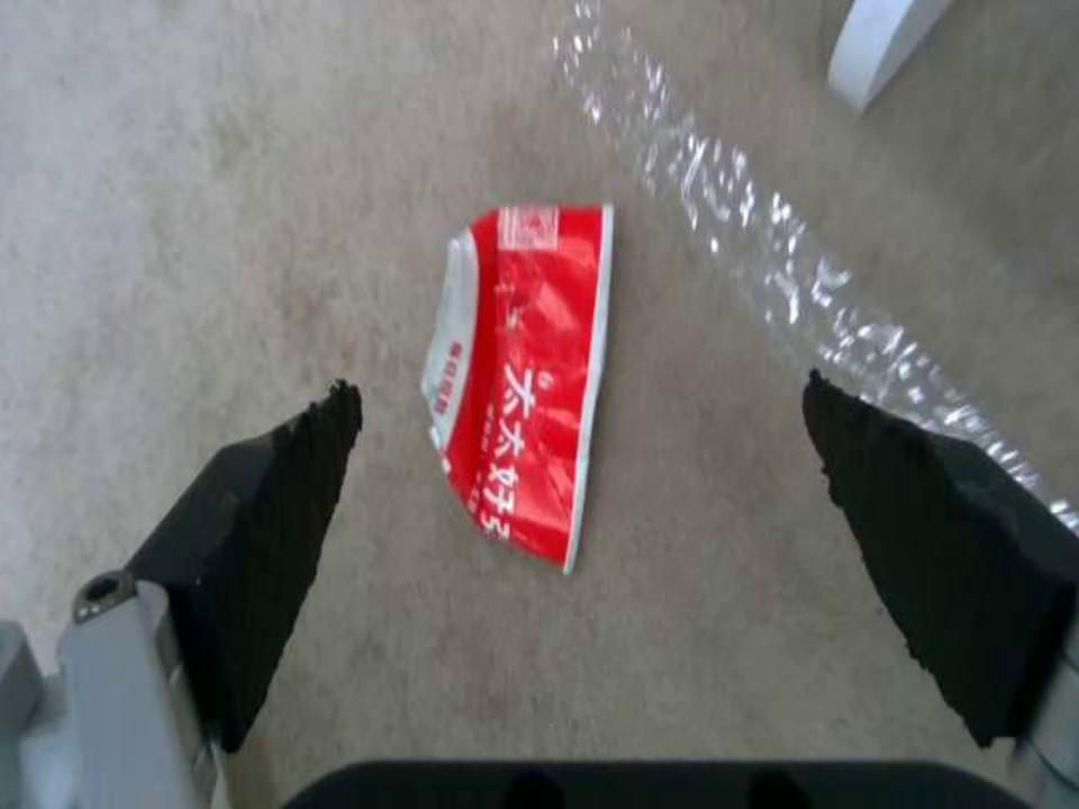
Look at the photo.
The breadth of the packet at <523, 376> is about 9.5 centimetres.
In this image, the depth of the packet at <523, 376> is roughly 31.8 centimetres.
